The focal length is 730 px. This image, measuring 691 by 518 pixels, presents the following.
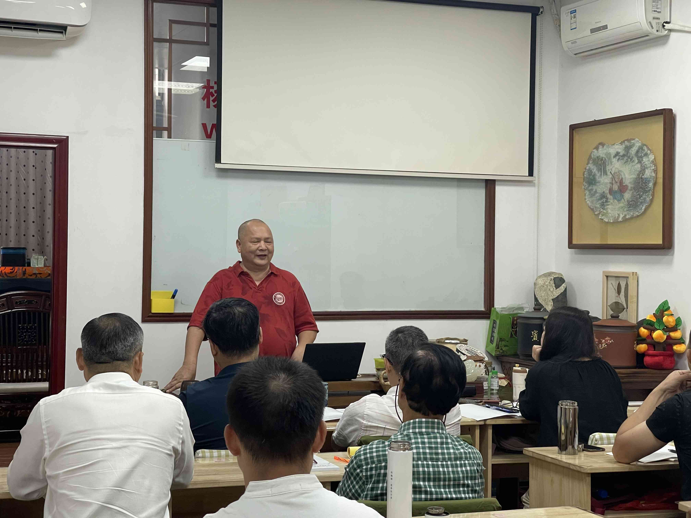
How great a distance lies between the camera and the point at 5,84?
4.27 meters

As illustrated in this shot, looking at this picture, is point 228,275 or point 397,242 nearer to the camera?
point 228,275

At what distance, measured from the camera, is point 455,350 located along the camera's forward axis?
14.1 feet

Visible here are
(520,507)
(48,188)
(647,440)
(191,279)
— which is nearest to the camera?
(647,440)

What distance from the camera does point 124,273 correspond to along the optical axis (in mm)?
4492

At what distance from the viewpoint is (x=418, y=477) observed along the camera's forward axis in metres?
1.98

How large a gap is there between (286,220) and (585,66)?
2293 millimetres

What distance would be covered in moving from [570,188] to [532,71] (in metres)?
0.89

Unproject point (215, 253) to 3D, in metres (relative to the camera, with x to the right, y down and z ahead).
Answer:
(-0.83, -0.04, 4.68)

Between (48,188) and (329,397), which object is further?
(48,188)

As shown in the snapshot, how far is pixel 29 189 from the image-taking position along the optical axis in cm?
736

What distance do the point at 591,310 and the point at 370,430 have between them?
266cm

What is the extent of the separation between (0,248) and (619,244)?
5301 millimetres

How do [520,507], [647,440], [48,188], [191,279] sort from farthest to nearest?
[48,188]
[191,279]
[520,507]
[647,440]

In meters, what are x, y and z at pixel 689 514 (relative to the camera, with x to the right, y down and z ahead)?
(1.03, 0.76, 2.20)

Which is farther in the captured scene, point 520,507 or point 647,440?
point 520,507

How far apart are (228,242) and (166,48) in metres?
1.27

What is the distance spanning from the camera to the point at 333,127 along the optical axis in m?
4.80

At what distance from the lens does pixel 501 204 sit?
17.1ft

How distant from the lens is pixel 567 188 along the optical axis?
515 centimetres

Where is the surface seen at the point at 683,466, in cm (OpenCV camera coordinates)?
(113, 70, 246)

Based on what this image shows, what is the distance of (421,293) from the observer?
509cm

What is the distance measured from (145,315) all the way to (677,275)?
3180 millimetres
